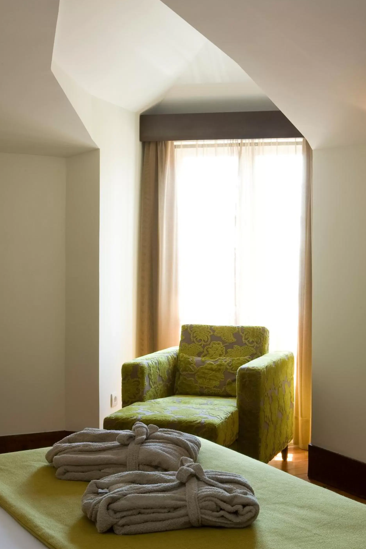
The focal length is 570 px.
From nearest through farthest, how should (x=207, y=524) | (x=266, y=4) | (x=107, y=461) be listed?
(x=207, y=524) → (x=107, y=461) → (x=266, y=4)

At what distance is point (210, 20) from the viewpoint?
8.01ft

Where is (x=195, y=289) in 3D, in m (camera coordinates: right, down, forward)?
(0.09, 0.12, 4.35)

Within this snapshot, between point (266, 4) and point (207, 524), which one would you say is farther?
point (266, 4)

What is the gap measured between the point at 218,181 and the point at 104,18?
1.54 m

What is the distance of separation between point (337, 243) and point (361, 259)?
0.19 meters

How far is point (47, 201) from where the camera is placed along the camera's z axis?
4094 mm

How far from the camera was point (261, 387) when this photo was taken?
3097 millimetres

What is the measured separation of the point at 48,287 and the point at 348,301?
209 centimetres

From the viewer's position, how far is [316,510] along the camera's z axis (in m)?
1.56

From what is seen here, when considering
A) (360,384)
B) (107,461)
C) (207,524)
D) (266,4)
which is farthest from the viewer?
(360,384)

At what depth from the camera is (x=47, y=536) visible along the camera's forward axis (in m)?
1.41

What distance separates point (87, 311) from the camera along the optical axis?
3960mm

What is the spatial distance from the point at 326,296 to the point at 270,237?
3.12 feet

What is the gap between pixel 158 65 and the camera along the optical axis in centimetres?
389

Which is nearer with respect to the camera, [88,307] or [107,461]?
[107,461]

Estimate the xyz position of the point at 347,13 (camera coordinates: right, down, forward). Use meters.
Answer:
(0.63, -1.00, 2.20)

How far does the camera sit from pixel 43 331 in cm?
408

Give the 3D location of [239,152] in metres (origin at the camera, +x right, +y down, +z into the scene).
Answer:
(0.42, -0.90, 4.26)

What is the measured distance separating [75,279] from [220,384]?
50.2 inches

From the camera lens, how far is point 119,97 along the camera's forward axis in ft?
13.1

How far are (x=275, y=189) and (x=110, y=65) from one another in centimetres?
144

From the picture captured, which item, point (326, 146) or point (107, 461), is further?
point (326, 146)
